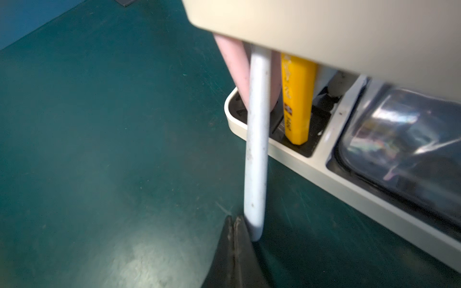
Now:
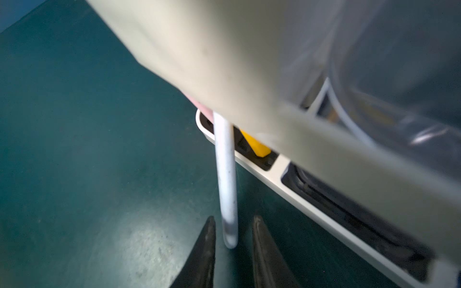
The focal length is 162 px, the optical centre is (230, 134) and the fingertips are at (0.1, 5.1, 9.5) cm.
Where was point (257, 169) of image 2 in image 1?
[296, 155]
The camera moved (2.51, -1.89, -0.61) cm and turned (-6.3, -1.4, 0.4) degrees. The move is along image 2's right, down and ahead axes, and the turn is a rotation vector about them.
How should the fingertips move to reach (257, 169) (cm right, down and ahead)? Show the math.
Same point in image 1: (296, 155)
Lens distortion: small
With the camera's turn undone = (296, 155) rotated by (6.3, 1.4, -0.4) degrees = (300, 137)
Parallax in x = 300 - 257 = 43 px
Pixels from centre = 300 - 230 = 70 px
Depth = (focal length × move right - pixels from centre × move ahead) / parallax = (162 × 2.51 - 70 × (-0.61)) / 43 = (406.62 - (-42.7)) / 43 = 449.32 / 43 = 10.4 cm
Right of the camera ≈ 1.7 cm
Down from the camera ≈ 2.1 cm
Offset = (right, down, depth) - fingertips = (1.7, 2.1, 10.4) - (0.1, 5.1, 9.5) = (1.6, -3.0, 0.9) cm
Between the fingers? no
